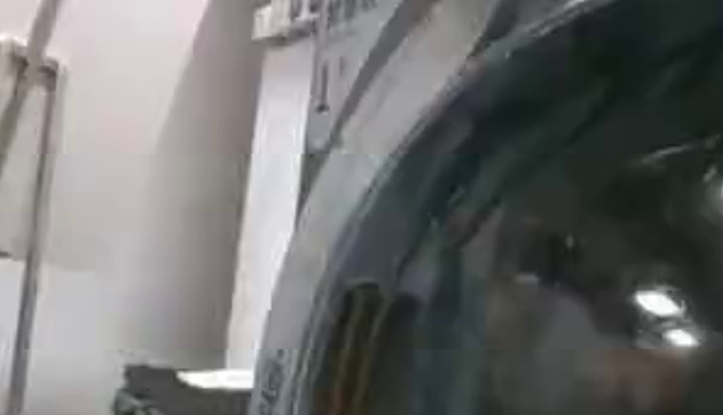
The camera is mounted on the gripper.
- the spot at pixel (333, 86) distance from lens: 557mm
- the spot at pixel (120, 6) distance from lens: 1623mm
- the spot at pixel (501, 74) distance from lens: 382mm
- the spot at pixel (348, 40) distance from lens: 549mm
